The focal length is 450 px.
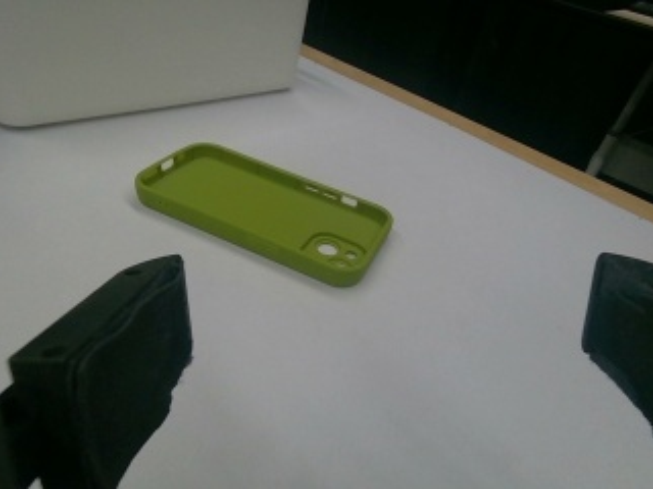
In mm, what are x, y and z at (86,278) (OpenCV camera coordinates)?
(-116, 16, 221)

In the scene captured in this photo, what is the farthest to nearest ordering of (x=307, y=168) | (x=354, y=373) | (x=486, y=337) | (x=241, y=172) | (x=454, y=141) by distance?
(x=454, y=141) → (x=307, y=168) → (x=241, y=172) → (x=486, y=337) → (x=354, y=373)

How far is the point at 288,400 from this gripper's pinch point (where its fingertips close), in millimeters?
99

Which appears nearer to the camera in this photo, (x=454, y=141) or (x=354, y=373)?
(x=354, y=373)

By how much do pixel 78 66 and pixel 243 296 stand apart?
0.718ft

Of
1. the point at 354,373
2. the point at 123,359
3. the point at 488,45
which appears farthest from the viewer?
the point at 488,45

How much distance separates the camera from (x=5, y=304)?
0.662 feet

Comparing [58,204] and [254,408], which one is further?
[58,204]

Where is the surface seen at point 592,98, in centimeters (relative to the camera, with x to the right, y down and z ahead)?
(95.2, -52.2, 153.1)

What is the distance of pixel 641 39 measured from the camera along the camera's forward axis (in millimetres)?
926

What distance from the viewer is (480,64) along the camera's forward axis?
4.910ft

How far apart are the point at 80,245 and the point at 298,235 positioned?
0.12 m

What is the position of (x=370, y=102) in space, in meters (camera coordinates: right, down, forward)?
(0.048, -0.155, 0.481)

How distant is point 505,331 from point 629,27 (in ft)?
3.41

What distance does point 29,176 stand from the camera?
0.918ft

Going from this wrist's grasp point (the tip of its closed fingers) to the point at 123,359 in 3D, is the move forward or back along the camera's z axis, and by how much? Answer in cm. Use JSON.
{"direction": "back", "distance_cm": 4.4}

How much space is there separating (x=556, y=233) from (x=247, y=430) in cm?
26.9

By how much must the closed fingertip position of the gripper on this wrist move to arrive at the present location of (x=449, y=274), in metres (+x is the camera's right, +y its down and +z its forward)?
(0.061, 0.012, 0.157)

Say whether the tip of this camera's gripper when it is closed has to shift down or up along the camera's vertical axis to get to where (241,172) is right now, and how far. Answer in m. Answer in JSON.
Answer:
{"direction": "up", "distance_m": 0.057}

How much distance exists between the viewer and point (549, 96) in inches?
63.26

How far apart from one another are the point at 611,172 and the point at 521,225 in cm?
157.0

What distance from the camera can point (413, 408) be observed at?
0.627ft

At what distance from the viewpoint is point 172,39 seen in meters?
0.35

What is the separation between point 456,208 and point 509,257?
58mm

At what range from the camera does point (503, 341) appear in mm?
231

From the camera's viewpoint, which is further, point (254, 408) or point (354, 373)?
point (354, 373)

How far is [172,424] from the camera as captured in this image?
170mm
